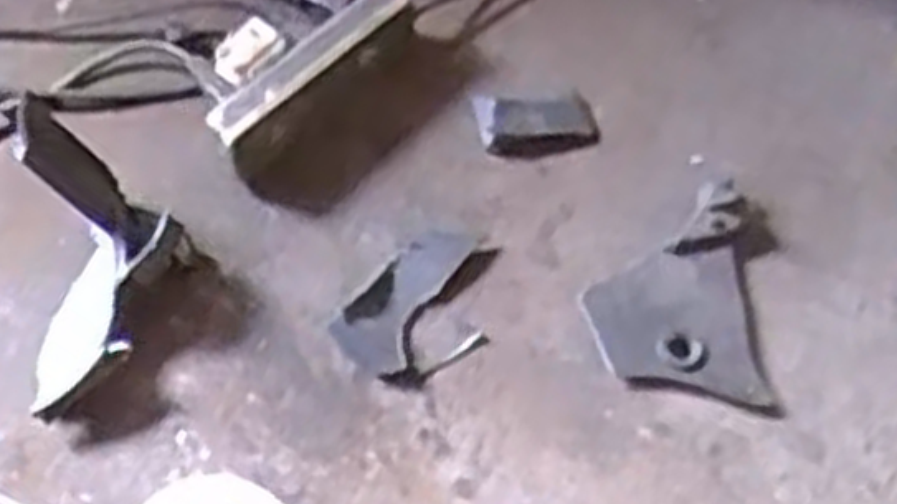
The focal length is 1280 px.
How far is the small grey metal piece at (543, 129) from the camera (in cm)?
69.9
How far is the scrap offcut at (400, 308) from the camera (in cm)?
67.3
